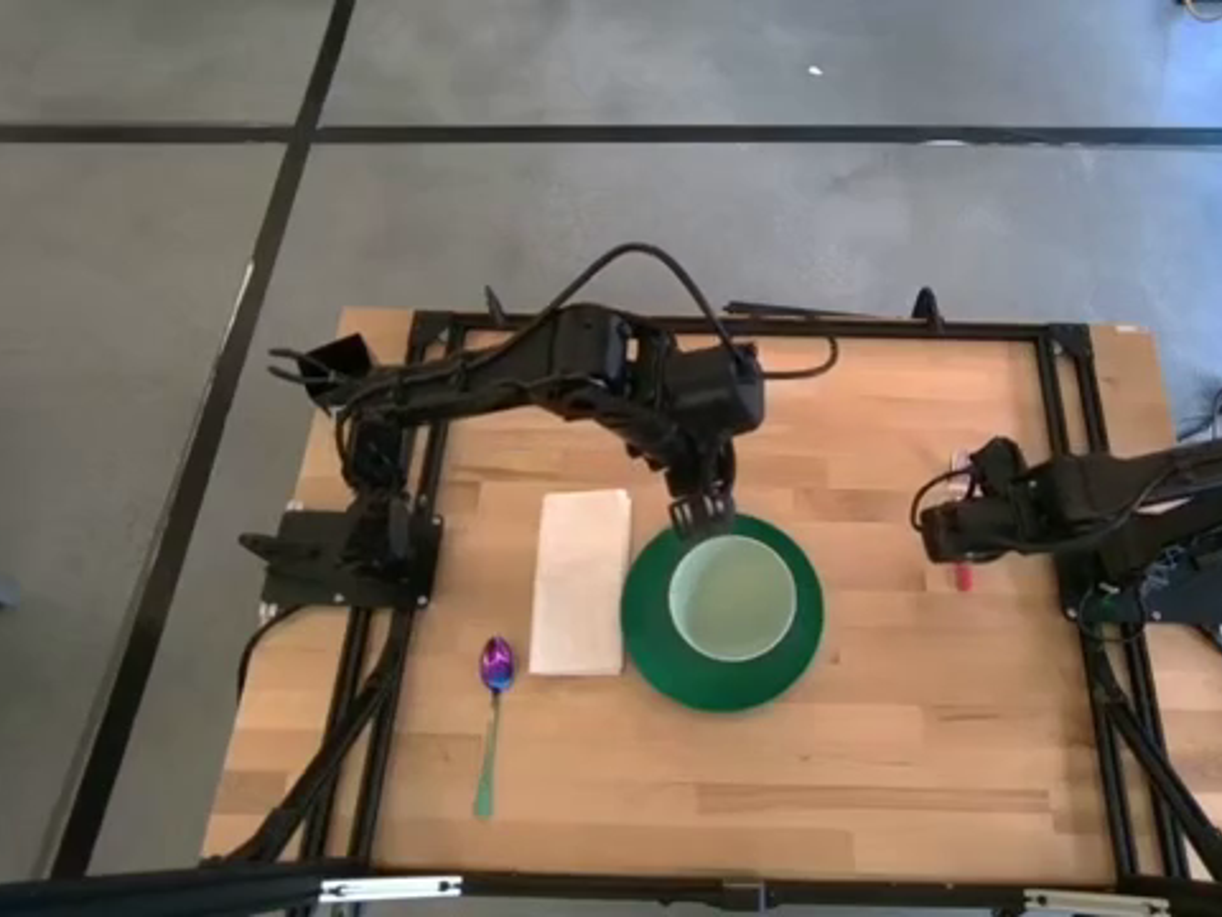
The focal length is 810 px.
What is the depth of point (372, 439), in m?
0.657
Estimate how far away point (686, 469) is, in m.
0.715
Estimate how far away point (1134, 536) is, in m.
0.895
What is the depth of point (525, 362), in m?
0.578
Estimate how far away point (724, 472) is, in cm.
73.0
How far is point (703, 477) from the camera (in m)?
0.722
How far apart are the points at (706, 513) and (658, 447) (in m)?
0.071
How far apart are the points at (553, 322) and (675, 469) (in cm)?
19.8
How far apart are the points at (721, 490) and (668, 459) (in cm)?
5.4
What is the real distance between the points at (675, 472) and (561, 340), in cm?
19.8
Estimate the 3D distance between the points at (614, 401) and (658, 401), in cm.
3.5
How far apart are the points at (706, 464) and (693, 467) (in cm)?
1.2
